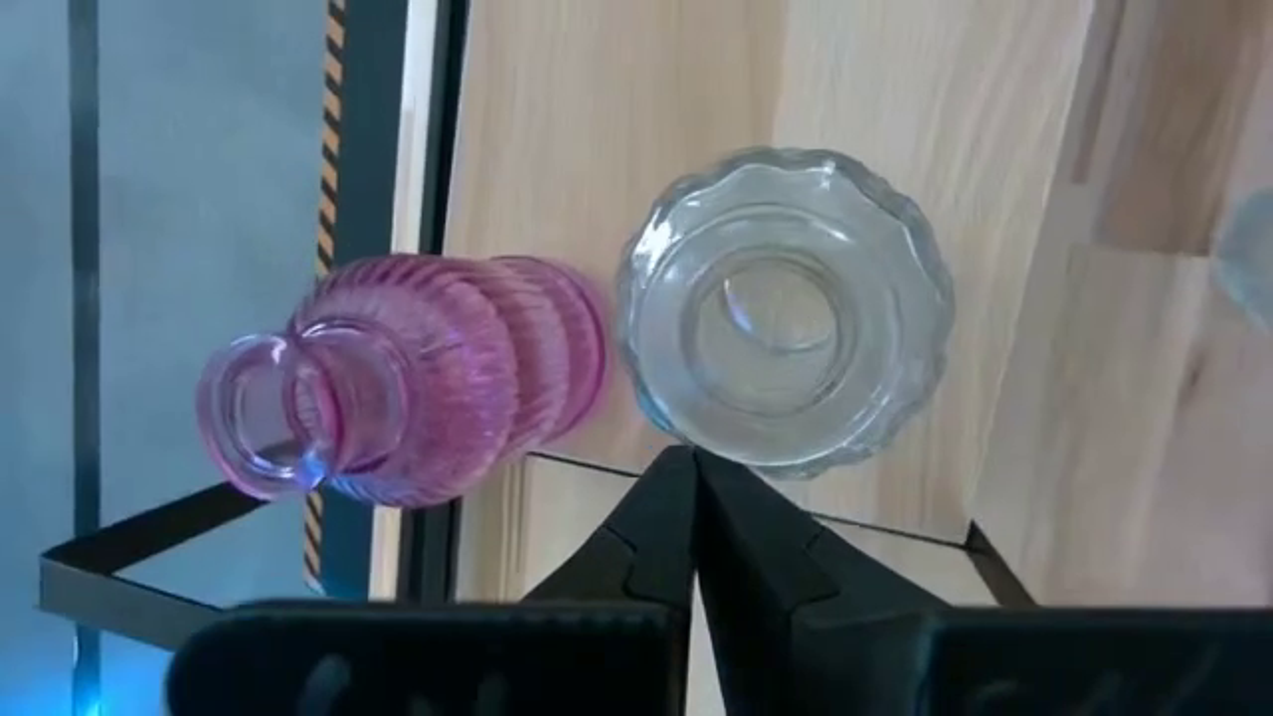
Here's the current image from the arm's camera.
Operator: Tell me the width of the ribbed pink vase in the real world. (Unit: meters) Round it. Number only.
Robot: 0.05
